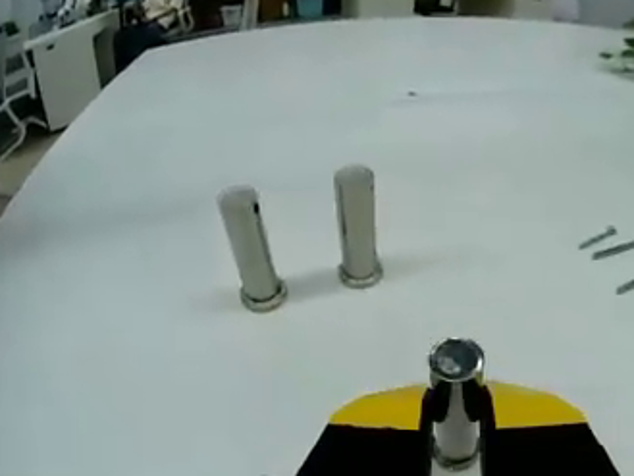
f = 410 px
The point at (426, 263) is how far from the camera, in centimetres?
About 23.2 cm.
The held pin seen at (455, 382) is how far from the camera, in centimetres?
About 9.6 cm.
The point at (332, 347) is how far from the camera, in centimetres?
About 19.6 cm.
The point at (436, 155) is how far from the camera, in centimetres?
About 33.3 cm.
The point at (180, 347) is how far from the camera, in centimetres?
About 20.6 cm.
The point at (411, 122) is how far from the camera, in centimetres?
About 38.9 cm.
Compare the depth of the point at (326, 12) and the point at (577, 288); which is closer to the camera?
The point at (577, 288), it seems.
